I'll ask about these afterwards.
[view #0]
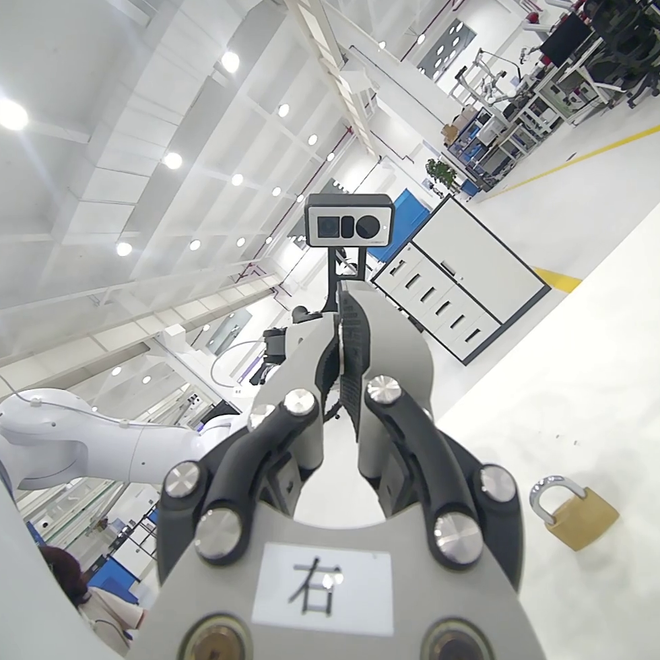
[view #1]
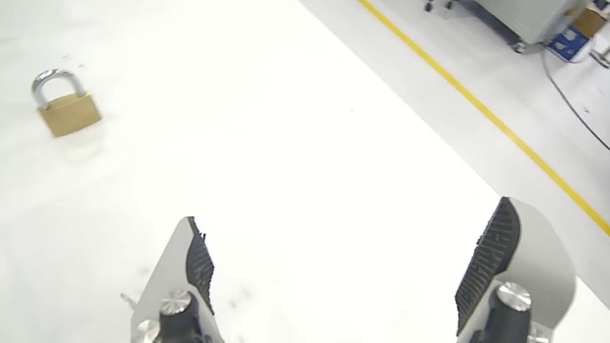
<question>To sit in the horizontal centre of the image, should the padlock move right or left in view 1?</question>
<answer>right</answer>
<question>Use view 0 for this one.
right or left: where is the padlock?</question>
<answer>right</answer>
